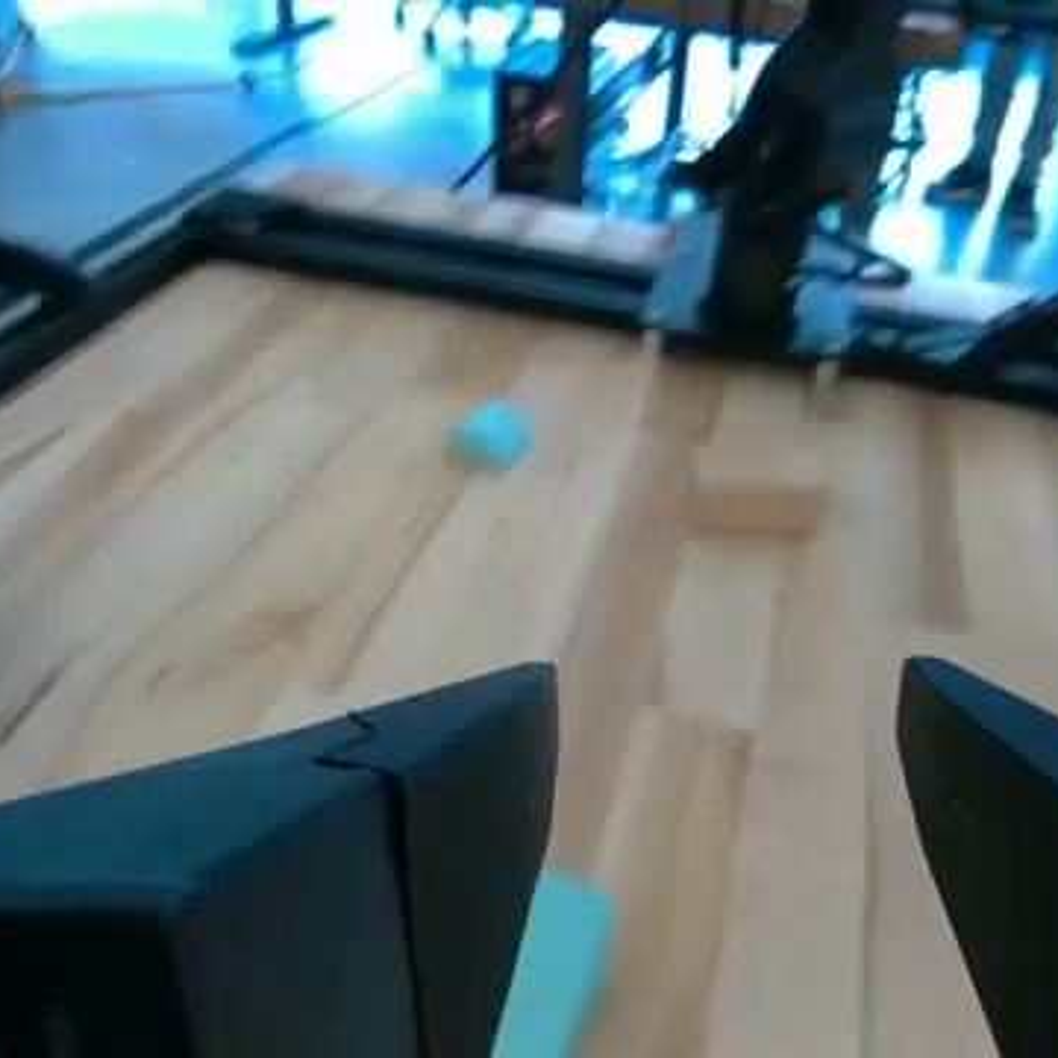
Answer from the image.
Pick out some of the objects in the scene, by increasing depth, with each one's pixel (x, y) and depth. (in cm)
blue object: [565, 947], 25.9 cm
wooden block: [736, 489], 45.0 cm
blue object: [498, 436], 48.1 cm

